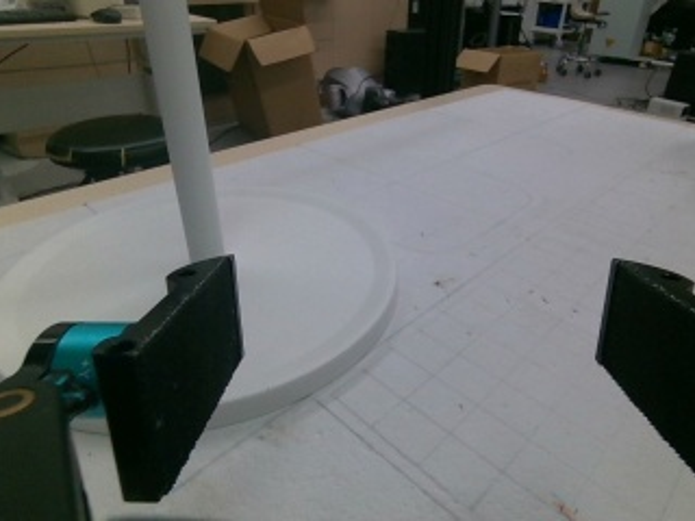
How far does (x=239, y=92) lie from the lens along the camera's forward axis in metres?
2.36

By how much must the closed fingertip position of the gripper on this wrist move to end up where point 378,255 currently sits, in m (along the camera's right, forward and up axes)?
(0.003, 0.167, 0.011)

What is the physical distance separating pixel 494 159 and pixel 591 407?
0.983 feet

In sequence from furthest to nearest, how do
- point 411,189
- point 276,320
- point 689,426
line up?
point 411,189
point 276,320
point 689,426

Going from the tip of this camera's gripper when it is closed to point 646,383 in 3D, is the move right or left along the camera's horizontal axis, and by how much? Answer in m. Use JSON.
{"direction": "right", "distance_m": 0.040}

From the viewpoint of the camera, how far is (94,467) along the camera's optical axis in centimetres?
17.4

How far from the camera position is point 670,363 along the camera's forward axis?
3.05 inches

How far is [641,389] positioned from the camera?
0.09m

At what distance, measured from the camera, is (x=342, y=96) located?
2.57 meters

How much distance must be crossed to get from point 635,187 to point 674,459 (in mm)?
285

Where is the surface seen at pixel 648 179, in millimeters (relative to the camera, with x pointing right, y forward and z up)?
(268, 404, 73)

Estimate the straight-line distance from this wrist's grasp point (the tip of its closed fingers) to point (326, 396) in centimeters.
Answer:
10.4

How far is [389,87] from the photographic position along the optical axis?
2996mm

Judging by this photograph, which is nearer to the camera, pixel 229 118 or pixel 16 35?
pixel 16 35

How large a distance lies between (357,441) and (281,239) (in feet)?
0.48

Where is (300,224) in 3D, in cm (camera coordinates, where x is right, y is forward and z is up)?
(-3.0, 31.1, 2.3)

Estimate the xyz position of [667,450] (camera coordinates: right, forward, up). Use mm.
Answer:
(124, 174, -74)

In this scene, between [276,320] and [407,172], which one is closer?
[276,320]

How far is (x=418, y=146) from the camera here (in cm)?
47.5

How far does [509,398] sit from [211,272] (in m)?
0.15

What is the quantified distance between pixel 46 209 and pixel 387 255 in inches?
10.19

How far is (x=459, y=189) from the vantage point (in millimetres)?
382

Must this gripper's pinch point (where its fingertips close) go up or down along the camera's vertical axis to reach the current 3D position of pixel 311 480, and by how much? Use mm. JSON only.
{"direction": "down", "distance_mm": 71}

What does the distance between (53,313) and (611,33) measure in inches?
187.70

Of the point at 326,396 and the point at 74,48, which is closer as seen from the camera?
the point at 326,396

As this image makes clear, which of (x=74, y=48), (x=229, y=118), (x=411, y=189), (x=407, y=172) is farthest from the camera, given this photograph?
(x=229, y=118)

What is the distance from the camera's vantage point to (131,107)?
1.90 meters
